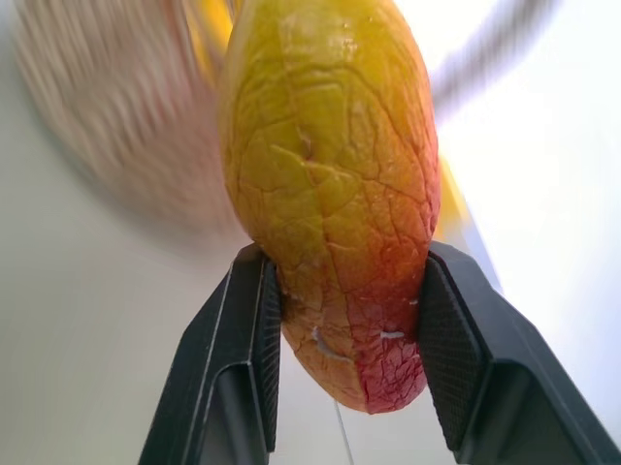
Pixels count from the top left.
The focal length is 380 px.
The z-distance from the camera to the point at (398, 72) is 2.4 in.
A straight line from the point at (418, 139) to the point at (488, 286) would be 1.1 in long.
Relative to the camera, the point at (245, 46) sits at a depth of 2.5 in.
